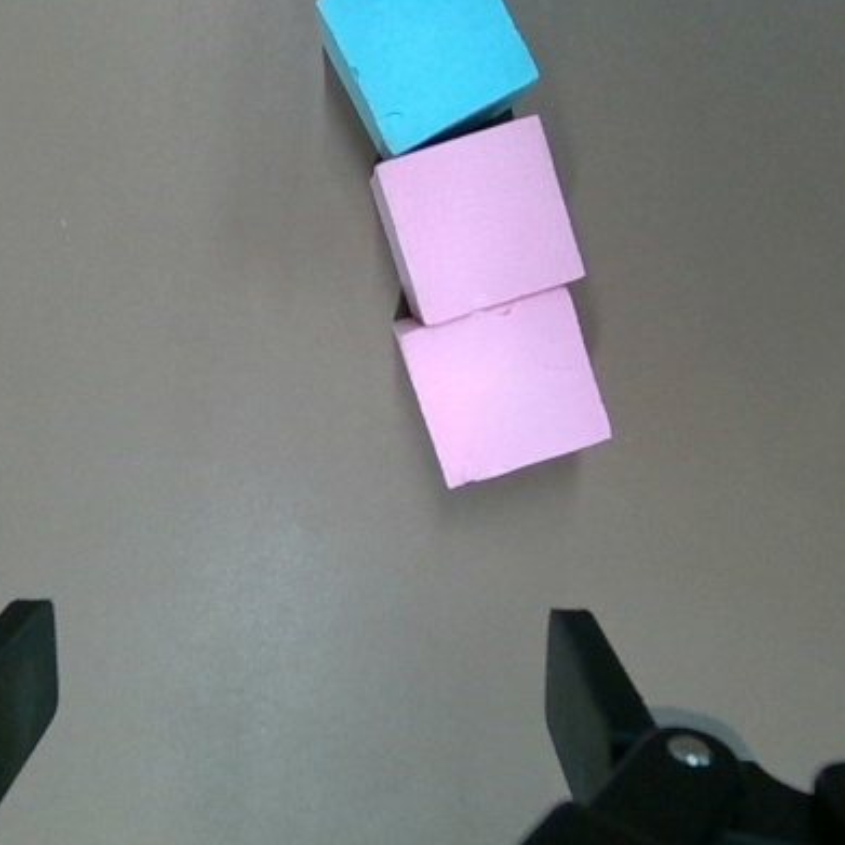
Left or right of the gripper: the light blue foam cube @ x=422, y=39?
right
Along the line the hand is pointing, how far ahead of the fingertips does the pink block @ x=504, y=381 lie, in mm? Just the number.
142
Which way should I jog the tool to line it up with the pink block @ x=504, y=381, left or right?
right
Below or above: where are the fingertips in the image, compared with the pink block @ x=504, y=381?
below
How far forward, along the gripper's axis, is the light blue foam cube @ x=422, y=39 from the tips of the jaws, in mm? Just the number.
143
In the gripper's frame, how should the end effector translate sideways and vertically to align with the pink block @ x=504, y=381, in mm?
64 to the right, then 33 up
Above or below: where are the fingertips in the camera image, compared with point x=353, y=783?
above
